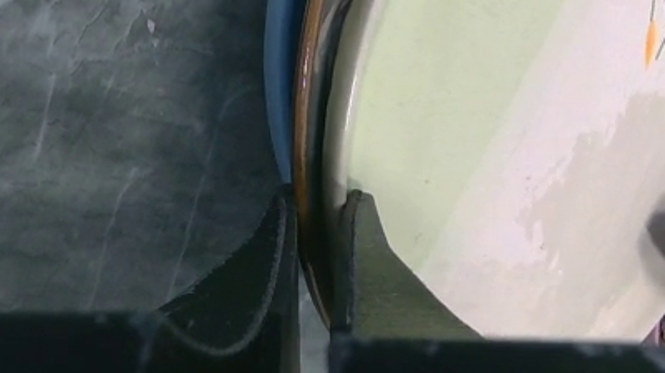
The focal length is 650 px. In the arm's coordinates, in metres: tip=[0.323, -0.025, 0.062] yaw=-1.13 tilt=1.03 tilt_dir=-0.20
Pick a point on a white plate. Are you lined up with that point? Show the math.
White plate: pixel (534, 141)
Spot straight below the gripper: (208, 172)
Error right in the image: about 0.082 m
Error up in the image: about 0.007 m
Image right, in the arm's axes = (cos(yaw), sin(yaw)) = (cos(-1.13), sin(-1.13)) = (0.427, -0.904)
Image up, in the arm's axes = (-sin(yaw), cos(yaw)) = (0.904, 0.427)
Move = error right * image right + error up * image up = 0.082 * (0.427, -0.904) + 0.007 * (0.904, 0.427) = (0.041, -0.071) m
New position = tip + move = (0.323, -0.025) + (0.041, -0.071) = (0.364, -0.096) m
Length of the move = sqrt(0.041^2 + (-0.071)^2) = 0.082 m
Lined up (within 0.02 m)? 0.082 >= 0.02, so no
